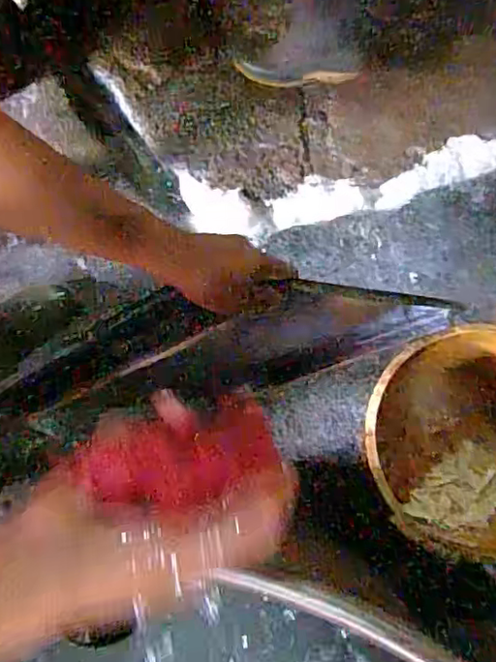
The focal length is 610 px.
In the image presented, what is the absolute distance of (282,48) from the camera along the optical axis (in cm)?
127.8

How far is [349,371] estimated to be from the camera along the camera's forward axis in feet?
3.918

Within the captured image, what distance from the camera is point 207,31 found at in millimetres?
1298

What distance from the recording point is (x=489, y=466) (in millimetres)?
1045

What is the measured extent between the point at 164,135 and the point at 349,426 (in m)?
0.747

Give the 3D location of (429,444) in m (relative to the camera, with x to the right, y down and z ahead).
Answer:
(0.327, 0.201, 1.095)

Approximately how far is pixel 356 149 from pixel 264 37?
1.003 feet

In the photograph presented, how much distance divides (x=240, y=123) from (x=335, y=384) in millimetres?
604

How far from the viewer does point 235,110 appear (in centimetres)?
132.8

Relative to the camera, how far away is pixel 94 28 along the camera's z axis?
1.343m

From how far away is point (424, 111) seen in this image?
1.305 m

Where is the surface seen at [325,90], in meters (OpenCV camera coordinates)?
(0.168, -0.519, 1.295)

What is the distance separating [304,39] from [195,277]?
595 mm

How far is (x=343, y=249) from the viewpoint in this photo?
50.19 inches

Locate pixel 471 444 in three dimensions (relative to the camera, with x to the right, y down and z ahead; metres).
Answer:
(0.392, 0.196, 1.069)

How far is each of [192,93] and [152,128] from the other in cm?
11.8

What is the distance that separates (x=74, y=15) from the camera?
134.5 centimetres

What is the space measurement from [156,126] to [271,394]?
0.652 m
